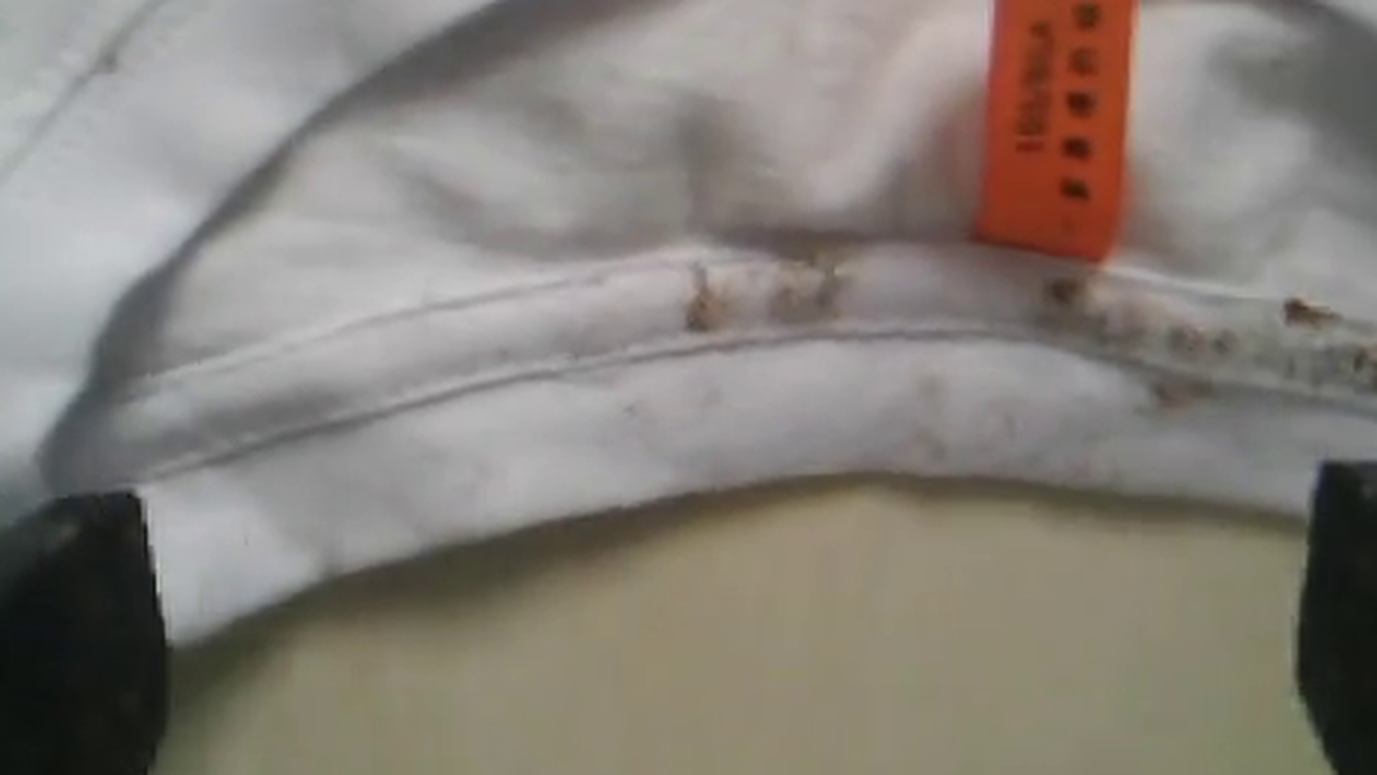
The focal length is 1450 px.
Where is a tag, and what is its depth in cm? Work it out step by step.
Location: (1068, 13)
Endpoints: (996, 5), (1137, 16)
Apparent size = sqrt((1137 - 996)^2 + (16 - 5)^2) = 141 px
Actual size ≈ 1.3 cm
Depth = focal length * actual size / apparent size = 1450 * 1.3 / 141 = 13.4 cm
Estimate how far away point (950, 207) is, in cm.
14.6
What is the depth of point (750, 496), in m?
0.152
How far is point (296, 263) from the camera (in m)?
0.136
